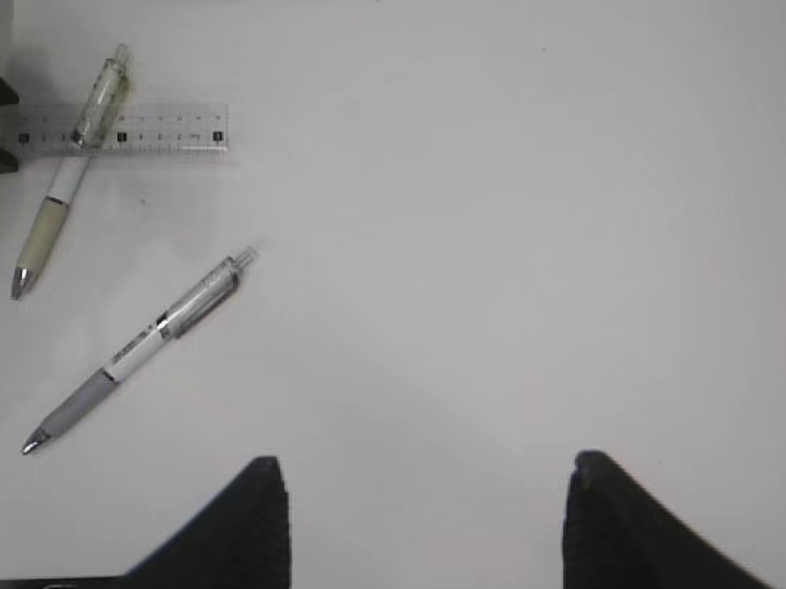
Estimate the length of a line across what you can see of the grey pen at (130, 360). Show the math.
Actual size ≈ 15.0 cm
Edge pixels: (23, 454), (254, 253)
Size in the image = sqrt((254 - 23)^2 + (454 - 253)^2) = 306 px
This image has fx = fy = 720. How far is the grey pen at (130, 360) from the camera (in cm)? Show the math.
Distance from the camera = focal length * actual size / size in the image = 720 * 15.0 / 306 = 35.3 cm
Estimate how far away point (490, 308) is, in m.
0.391
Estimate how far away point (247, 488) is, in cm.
10.3
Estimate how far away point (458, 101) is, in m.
0.410
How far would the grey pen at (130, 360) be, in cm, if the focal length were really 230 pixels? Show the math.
Distance from the camera = focal length * actual size / size in the image = 230 * 15.0 / 306 = 11.3 cm
